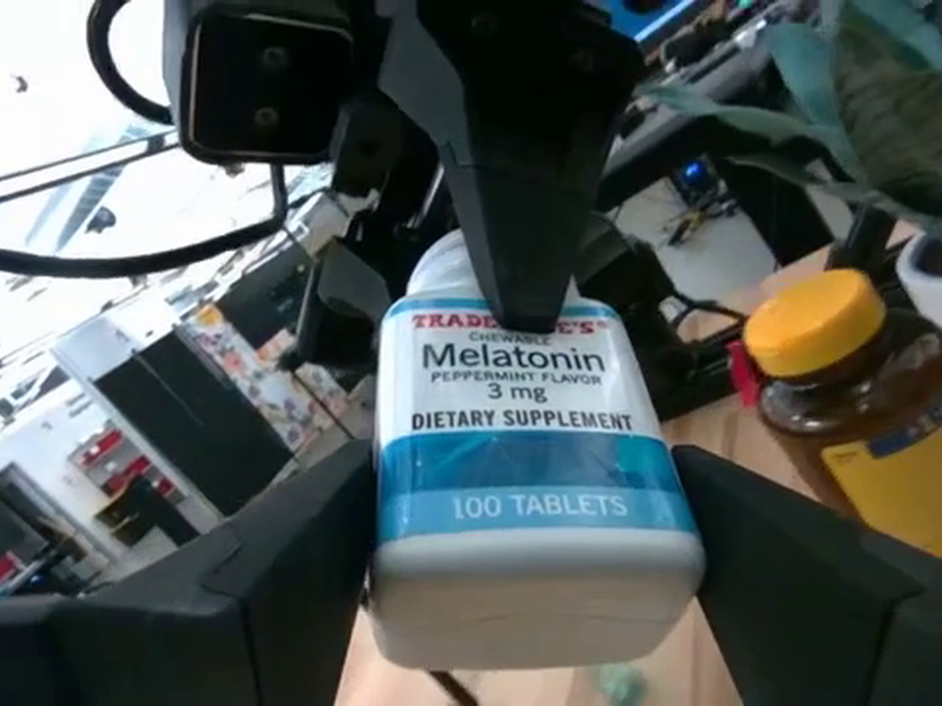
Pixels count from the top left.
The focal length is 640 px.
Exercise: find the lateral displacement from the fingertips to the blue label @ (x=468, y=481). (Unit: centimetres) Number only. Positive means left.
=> 1.0
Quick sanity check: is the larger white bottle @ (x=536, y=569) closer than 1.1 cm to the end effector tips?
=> no
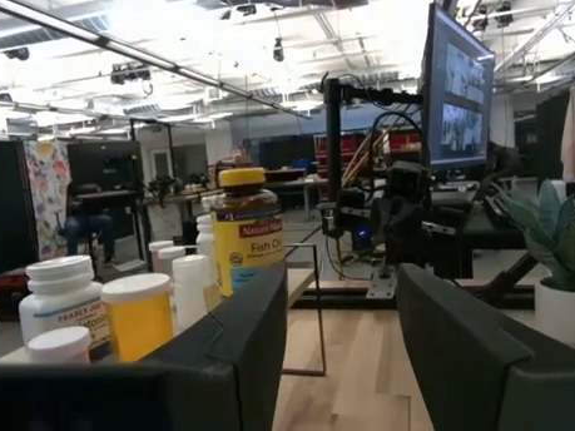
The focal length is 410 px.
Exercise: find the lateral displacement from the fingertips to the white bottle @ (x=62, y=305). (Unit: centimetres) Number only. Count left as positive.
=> 17.1
